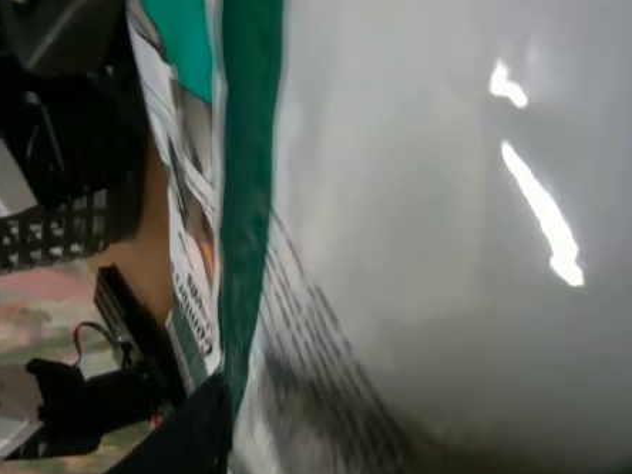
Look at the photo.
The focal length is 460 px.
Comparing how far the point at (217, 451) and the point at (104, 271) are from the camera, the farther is the point at (104, 271).
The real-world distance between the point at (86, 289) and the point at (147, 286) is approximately 63.1 centimetres.
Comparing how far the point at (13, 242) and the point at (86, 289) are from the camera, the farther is the point at (86, 289).
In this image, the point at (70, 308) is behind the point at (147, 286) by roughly 52.9 centimetres.
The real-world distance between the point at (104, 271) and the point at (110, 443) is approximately 25.1 centimetres.
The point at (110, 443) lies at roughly 47.0 centimetres from the camera.
